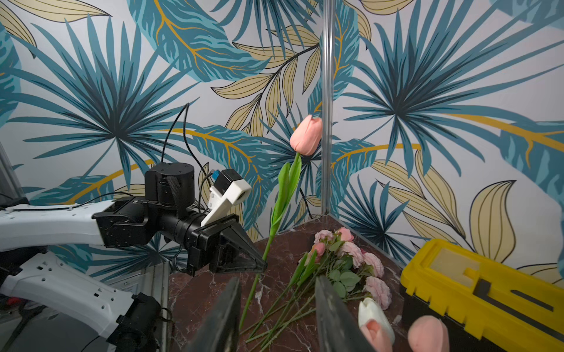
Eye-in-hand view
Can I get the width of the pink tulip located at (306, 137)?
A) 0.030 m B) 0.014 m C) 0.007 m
A
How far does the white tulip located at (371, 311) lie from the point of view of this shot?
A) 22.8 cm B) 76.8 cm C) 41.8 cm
A
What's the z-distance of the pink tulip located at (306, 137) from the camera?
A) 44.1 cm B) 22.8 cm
B
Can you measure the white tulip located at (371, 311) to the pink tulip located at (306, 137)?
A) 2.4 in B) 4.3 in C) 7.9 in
C
